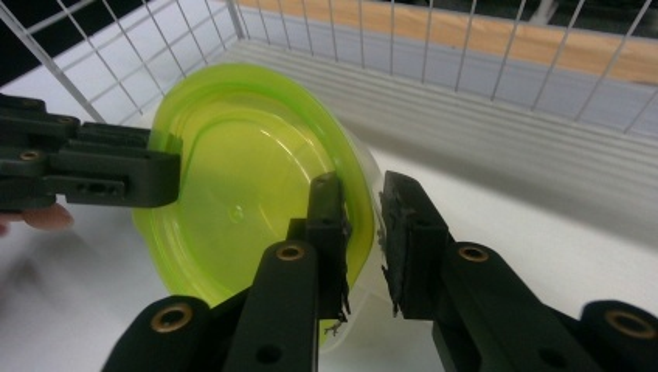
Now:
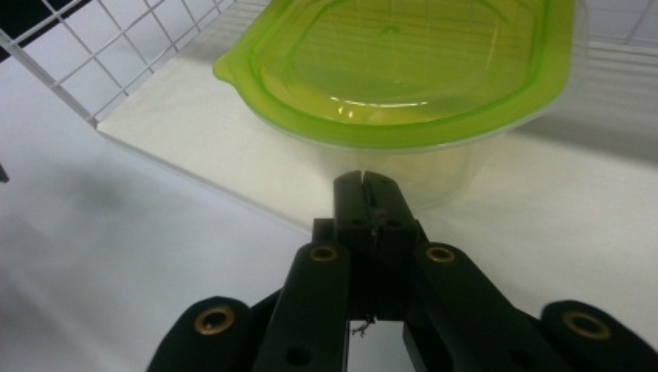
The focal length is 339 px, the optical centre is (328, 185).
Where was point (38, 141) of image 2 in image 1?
hidden
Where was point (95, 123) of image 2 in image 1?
hidden
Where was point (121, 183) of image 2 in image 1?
hidden
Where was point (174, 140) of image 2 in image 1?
hidden
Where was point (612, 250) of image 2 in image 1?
hidden
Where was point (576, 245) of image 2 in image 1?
hidden
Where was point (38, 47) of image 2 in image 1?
[68, 67]
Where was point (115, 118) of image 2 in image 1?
hidden
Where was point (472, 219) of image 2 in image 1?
hidden
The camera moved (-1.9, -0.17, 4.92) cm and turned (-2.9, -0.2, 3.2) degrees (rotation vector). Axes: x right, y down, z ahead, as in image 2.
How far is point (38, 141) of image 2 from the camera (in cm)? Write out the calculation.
Same point in image 1: hidden, so can't triangulate
Depth by eye ≈ 24.0 cm
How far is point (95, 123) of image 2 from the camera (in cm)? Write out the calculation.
Same point in image 1: hidden, so can't triangulate
Depth by eye ≈ 21.7 cm
